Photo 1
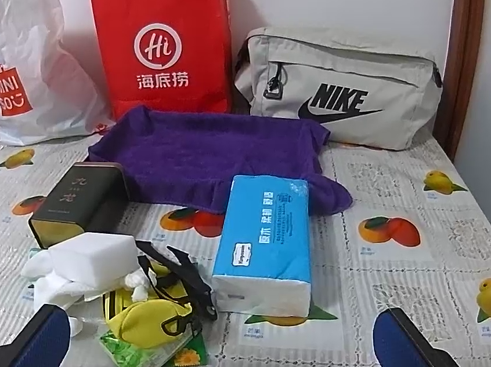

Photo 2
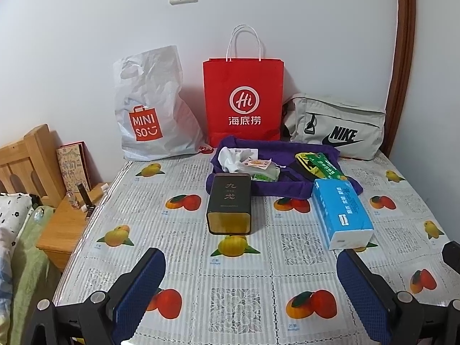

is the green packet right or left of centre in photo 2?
right
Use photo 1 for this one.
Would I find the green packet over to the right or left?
left
